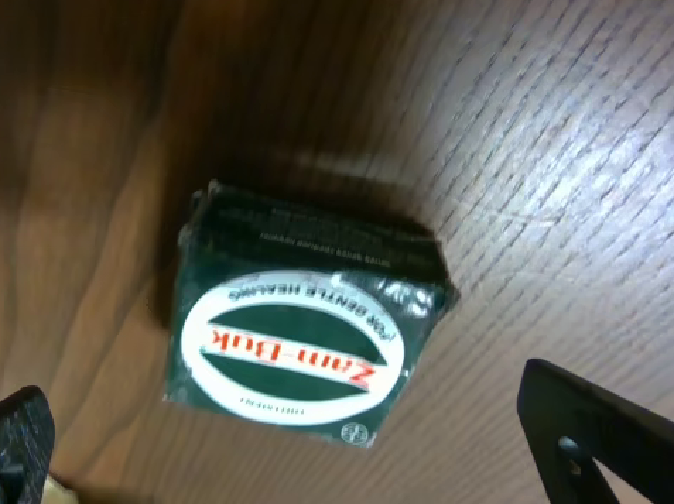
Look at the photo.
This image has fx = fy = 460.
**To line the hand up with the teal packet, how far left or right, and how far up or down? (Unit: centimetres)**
Go 1.0 cm to the right and 1.9 cm up.

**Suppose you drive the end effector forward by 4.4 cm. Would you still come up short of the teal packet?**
no

